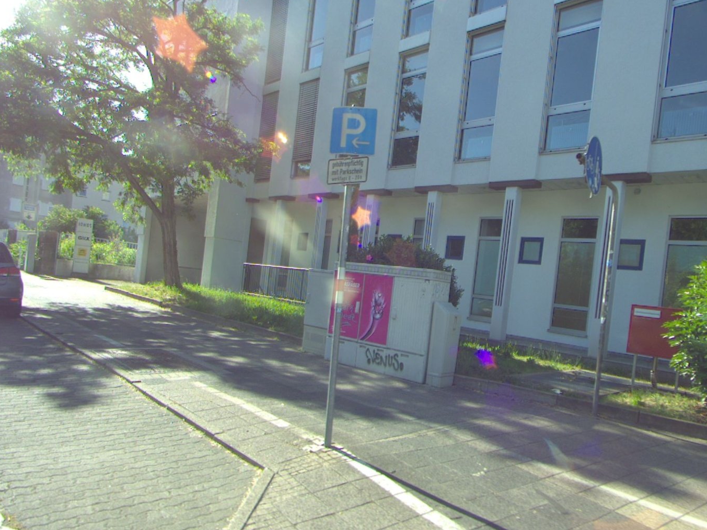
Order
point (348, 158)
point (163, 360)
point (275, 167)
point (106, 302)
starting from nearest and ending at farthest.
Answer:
point (348, 158) → point (163, 360) → point (106, 302) → point (275, 167)

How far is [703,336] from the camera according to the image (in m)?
6.50

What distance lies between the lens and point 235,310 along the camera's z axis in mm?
13257

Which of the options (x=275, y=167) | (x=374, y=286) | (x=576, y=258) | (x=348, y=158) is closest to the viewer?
(x=348, y=158)

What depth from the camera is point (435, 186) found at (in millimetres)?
13533

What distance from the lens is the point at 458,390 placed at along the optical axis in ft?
23.6

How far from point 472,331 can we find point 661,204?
215 inches

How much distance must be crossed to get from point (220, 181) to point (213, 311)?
8134 mm

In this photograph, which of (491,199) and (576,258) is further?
(491,199)

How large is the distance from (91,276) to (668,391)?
24.9 meters

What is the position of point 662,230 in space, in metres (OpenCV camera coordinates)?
(6.52, -0.71, 10.39)

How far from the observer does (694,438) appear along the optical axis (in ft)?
18.0

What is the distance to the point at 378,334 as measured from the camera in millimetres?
7959

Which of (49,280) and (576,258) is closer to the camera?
(576,258)

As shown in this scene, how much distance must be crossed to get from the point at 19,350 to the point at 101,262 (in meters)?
19.6

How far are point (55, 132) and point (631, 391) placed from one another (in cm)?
1473

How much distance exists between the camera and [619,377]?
8768mm

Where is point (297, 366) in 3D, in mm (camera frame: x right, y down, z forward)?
(-865, 1528, 8105)

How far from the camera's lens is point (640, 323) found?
7.61 meters

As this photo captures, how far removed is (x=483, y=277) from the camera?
13.7 metres

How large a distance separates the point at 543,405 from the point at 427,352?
1.75 metres

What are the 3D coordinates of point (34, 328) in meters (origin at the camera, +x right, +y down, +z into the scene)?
(-5.67, 1.11, 9.75)

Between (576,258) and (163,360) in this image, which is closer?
(163,360)
